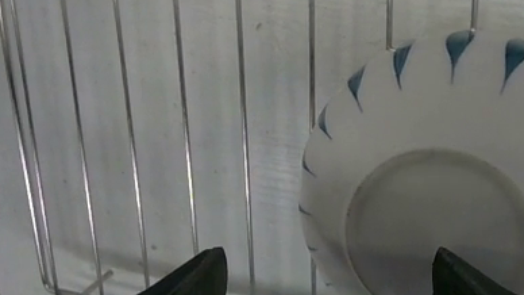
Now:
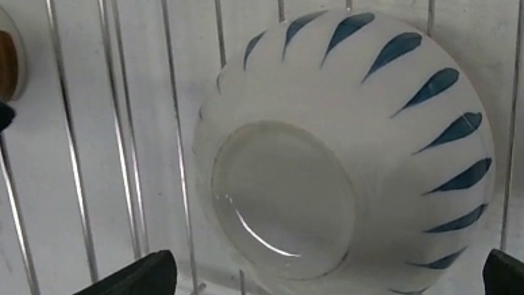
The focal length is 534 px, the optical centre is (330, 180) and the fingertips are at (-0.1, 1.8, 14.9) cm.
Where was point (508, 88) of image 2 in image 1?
[389, 64]
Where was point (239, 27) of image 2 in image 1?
[141, 12]
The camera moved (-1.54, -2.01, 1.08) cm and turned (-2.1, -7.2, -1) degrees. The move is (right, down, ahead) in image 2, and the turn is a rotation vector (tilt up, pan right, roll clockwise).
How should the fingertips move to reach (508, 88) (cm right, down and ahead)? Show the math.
In image 1: (389, 64)
Lens distortion: small
With the camera's turn undone = (389, 64) rotated by (2.1, 7.2, 1) degrees = (461, 42)
Parallax in x = 461 − 508 = -47 px
Pixels from centre = 461 − 330 = 131 px
Depth = (focal length × move right − pixels from centre × move ahead) / parallax = (534 × (-1.54) − 131 × 1.08) / (-47) = (-822.36 − 141.48) / (-47) = -963.84 / (-47) = 20.5 cm
Right of the camera = (x − centre x) × depth / focal length = (508 − 330) × 20.5 / 534 = 6.8 cm
Down from the camera = (y − centre y) × depth / focal length = (88 − 180) × 20.5 / 534 = -3.5 cm
Offset = (right, down, depth) − fingertips = (6.8, -3.5, 20.5) − (-0.1, 1.8, 14.9) = (6.9, -5.3, 5.6) cm
If I closed now, would that point be between the fingertips? no
